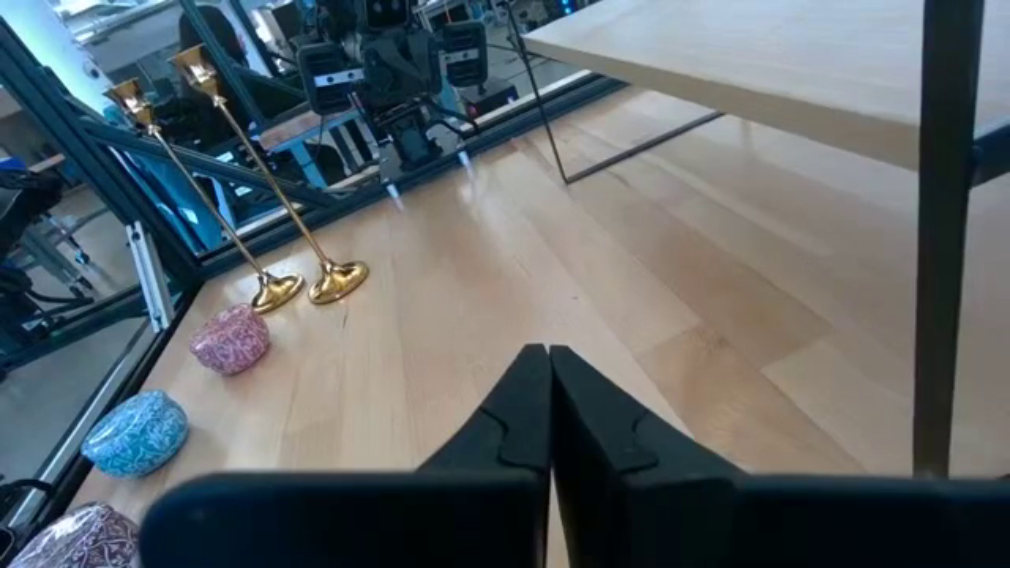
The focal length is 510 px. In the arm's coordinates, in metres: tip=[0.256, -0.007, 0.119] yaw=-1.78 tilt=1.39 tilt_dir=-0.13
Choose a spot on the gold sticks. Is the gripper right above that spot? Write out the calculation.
Gold sticks: pixel (336, 283)
Going straight down, the gripper lands: below the picture
Gap right in the picture ≈ -0.242 m
Gap up in the picture ≈ 0.358 m
Picture right, in the arm's axes = (cos(yaw), sin(yaw)) = (cos(-1.78), sin(-1.78)) = (-0.208, -0.978)
Picture up, in the arm's axes = (-sin(yaw), cos(yaw)) = (0.978, -0.208)
Move = gap right · picture right + gap up · picture up = -0.242 · (-0.208, -0.978) + 0.358 · (0.978, -0.208) = (0.400, 0.162) m
Goal = tip + move = (0.256, -0.007) + (0.400, 0.162) = (0.656, 0.155) m
Length of the move = √(0.400² + 0.162²) = 0.432 m
Lined up (within 0.02 m)? 0.432 ≥ 0.02, so no
